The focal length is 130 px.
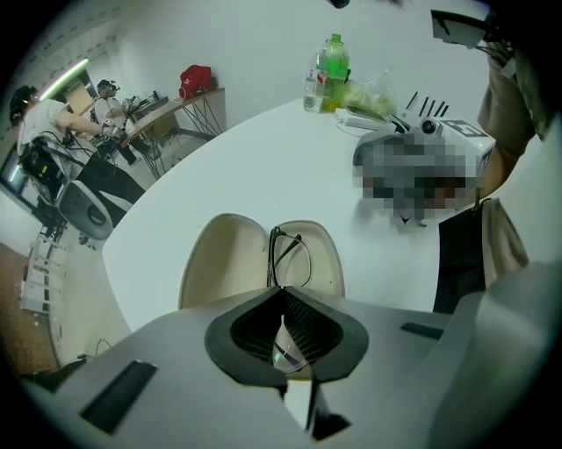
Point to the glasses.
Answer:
(289, 255)

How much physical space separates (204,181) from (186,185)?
0.128 ft

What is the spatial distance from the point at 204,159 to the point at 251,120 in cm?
21.3

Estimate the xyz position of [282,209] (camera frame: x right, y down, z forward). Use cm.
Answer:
(0.3, -2.4, 19.8)

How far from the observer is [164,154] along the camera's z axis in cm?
154.1

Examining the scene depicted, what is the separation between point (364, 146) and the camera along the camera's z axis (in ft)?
0.286

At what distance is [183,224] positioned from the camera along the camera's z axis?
18.5cm

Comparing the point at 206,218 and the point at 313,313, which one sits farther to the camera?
the point at 206,218

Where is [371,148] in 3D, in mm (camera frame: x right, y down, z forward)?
(73, -61, 85)

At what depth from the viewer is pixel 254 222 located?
0.529 ft

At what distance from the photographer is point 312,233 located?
15.8 cm

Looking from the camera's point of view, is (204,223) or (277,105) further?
(277,105)

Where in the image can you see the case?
(223, 262)

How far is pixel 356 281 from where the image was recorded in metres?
0.147

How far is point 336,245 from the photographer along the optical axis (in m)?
0.170

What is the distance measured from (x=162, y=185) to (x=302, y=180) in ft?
0.953

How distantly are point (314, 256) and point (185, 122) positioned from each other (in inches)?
105.26

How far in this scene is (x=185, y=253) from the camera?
16.4cm

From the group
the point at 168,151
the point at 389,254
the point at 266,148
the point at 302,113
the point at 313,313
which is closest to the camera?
the point at 313,313
